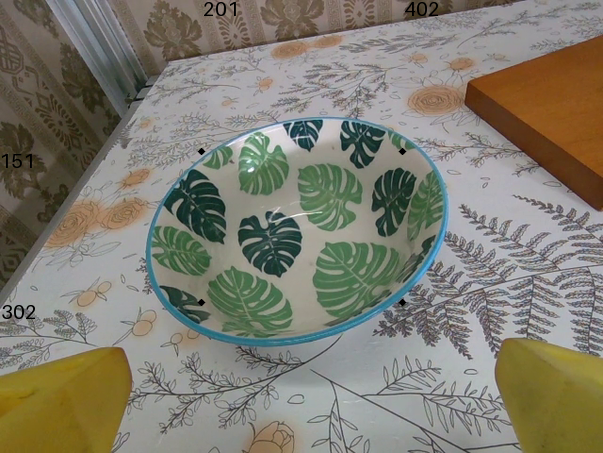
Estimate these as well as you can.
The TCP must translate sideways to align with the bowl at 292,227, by 0.9cm to the left.
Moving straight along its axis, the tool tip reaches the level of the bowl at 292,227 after 11.4cm.
